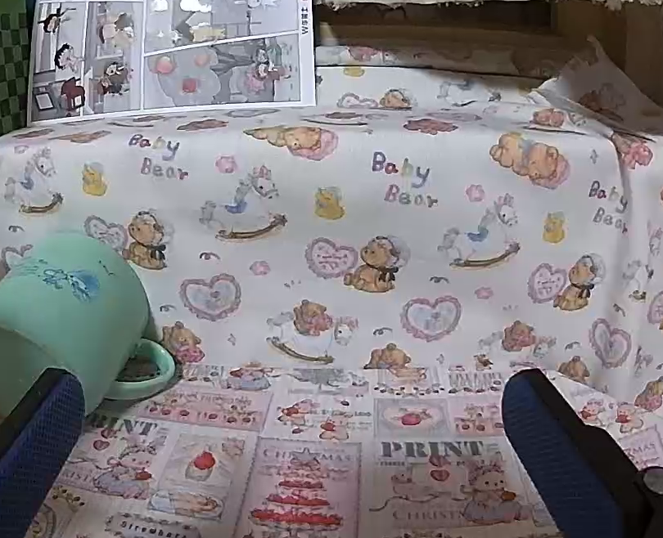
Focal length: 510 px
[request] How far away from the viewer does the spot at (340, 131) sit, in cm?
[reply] I'd say 25.8 cm.
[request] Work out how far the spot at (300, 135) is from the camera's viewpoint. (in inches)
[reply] 10.1 in, roughly.
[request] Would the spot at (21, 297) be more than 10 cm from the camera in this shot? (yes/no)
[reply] yes
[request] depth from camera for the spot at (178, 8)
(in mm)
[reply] Roughly 324 mm.
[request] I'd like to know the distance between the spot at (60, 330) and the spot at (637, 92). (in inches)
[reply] Somewhere around 16.6 in.
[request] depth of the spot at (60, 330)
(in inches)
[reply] The camera is 8.5 in from the spot at (60, 330).
